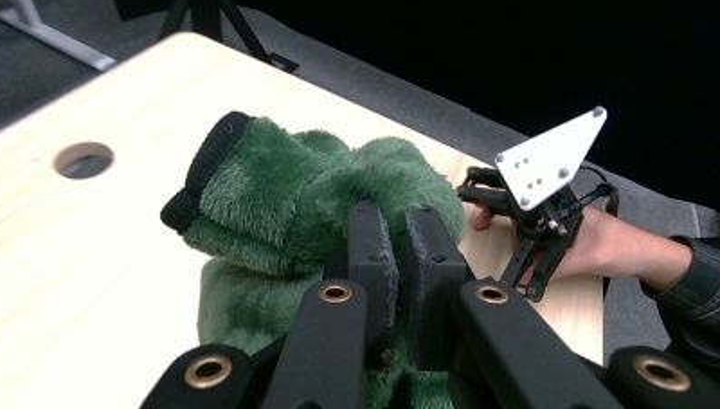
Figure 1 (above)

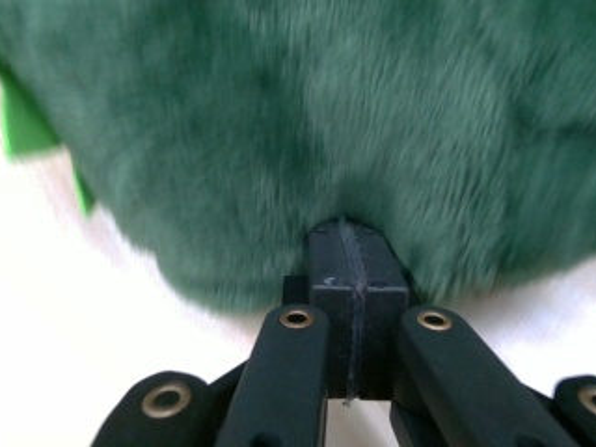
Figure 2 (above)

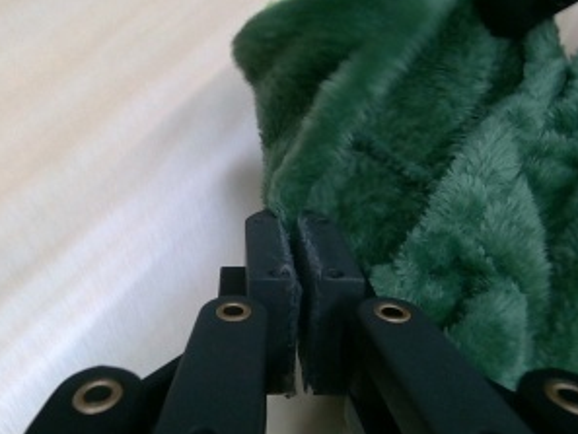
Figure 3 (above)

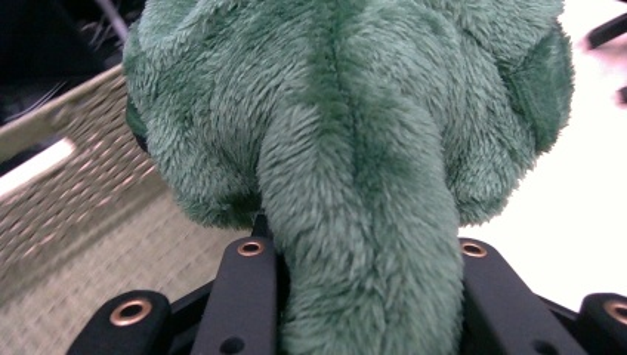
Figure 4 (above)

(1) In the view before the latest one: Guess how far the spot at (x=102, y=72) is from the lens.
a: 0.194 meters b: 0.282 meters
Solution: a
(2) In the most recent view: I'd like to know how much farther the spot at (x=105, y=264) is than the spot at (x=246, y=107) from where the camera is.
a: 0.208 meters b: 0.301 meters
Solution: a
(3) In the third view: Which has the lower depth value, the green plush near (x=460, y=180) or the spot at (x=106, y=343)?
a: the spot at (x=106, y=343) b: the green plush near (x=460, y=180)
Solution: b
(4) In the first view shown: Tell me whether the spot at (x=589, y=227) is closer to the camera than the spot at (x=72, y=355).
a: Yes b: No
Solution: b
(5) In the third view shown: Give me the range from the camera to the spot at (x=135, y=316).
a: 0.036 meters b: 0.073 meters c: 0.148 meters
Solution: c
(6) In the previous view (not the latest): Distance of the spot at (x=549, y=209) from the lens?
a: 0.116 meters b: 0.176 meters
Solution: a
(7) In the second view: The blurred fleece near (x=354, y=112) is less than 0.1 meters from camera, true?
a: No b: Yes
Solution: b
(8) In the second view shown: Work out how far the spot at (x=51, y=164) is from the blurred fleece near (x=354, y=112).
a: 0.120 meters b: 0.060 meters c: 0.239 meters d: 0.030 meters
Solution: a
